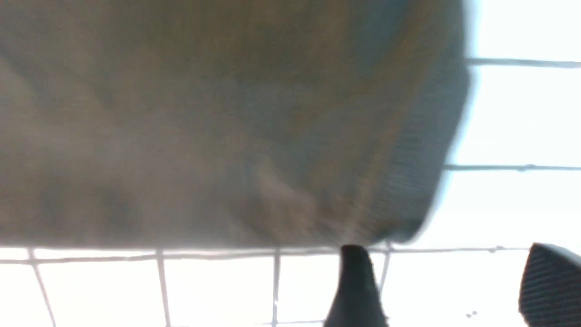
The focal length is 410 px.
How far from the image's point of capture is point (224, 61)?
12.3 centimetres

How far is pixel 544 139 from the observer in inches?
5.73

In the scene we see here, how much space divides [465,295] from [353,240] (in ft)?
0.197

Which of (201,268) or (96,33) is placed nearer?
(96,33)

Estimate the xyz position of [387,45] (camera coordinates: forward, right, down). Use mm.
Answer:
(125, 27, -38)

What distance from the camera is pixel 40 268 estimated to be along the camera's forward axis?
5.87 inches

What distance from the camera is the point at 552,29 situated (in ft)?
0.420

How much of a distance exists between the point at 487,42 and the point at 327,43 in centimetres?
4.9

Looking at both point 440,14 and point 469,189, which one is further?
point 469,189

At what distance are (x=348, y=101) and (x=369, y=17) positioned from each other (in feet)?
0.084

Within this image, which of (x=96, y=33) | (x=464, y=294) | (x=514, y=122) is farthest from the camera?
(x=464, y=294)

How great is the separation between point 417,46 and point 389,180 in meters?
0.047

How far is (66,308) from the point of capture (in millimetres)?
158

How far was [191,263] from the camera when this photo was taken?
6.15 inches

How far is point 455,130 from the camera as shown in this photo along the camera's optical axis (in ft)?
0.462

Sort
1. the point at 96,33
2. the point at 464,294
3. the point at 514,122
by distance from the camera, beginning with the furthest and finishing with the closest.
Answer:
the point at 464,294 → the point at 514,122 → the point at 96,33

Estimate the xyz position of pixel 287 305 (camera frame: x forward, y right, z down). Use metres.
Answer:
(0.171, -0.005, 0.056)

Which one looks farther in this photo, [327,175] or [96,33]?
[327,175]

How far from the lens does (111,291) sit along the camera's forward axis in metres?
0.157

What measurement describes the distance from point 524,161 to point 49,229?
0.555 ft

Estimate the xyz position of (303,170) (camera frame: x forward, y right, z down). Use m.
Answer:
(0.143, 0.001, 0.000)

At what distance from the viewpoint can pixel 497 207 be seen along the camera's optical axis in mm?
157

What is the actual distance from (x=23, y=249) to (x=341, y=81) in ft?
0.407
